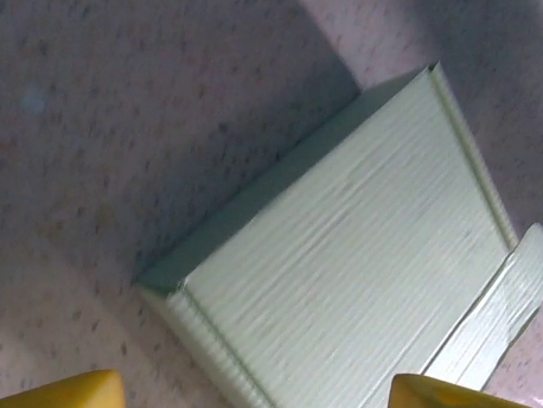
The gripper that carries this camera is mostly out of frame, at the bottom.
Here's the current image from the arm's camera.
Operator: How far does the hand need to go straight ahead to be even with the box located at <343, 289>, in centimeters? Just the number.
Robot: 7.6
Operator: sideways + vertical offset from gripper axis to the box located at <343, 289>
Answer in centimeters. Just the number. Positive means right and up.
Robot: 3.2, -2.6
